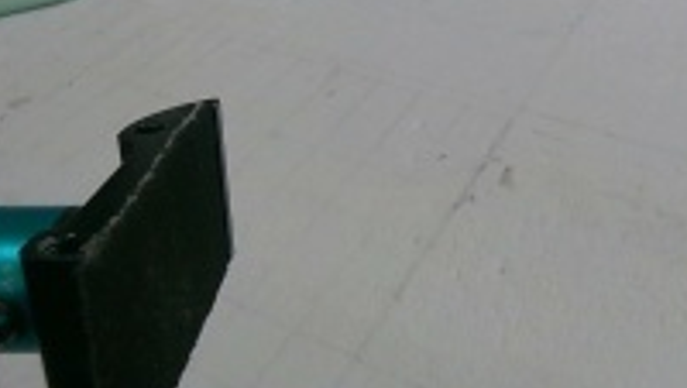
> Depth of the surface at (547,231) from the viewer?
0.242 m
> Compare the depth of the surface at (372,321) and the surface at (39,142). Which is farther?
the surface at (39,142)
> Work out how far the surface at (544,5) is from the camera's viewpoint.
0.346 m
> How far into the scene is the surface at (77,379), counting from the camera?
0.072 m
